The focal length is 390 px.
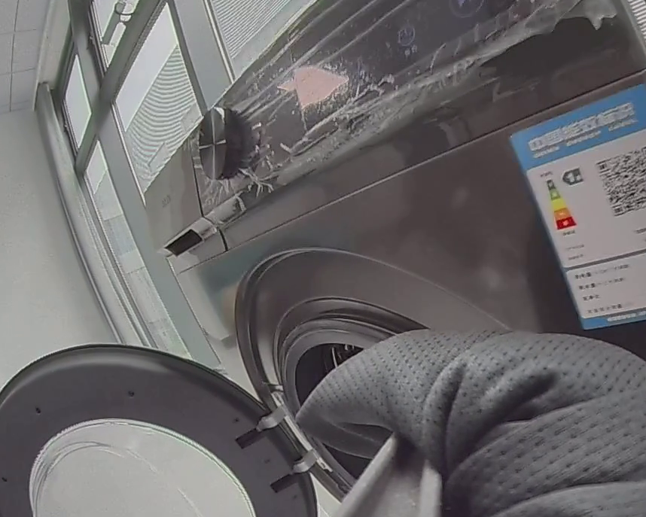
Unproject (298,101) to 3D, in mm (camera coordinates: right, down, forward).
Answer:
(-19, -99, 244)

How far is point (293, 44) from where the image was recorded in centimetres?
23.9

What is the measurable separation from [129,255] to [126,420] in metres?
3.048

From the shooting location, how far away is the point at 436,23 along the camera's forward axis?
0.507ft

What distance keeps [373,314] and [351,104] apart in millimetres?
159

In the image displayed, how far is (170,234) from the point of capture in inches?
19.04

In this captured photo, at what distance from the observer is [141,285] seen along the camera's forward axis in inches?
127.31

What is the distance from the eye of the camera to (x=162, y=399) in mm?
472

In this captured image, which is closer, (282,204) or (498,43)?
(498,43)

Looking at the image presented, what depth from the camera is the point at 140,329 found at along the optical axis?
358.3cm

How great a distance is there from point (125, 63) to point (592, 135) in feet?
8.869

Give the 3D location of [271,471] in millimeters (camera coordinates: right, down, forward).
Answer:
(-77, 269, 494)

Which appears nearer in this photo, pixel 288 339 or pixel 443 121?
pixel 443 121

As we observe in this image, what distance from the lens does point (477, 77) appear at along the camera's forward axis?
154mm

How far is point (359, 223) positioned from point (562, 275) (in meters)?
0.130

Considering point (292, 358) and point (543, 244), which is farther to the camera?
point (292, 358)

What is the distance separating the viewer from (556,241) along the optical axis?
0.163 meters

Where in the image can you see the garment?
(592, 457)
